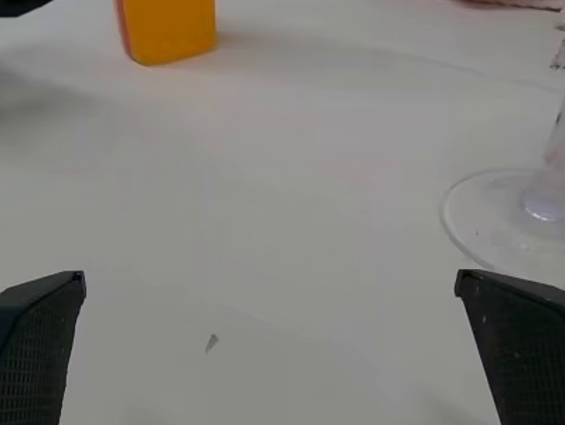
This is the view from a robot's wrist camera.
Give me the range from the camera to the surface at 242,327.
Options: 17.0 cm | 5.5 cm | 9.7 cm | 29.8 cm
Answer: 17.0 cm
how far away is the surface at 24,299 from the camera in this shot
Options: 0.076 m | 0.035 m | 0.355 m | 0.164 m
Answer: 0.076 m
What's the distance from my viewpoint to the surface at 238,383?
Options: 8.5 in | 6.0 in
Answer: 6.0 in
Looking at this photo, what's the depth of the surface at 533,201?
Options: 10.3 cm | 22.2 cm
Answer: 22.2 cm
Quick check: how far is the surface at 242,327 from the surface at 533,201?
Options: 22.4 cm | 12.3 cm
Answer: 12.3 cm
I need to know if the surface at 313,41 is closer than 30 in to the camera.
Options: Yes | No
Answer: Yes
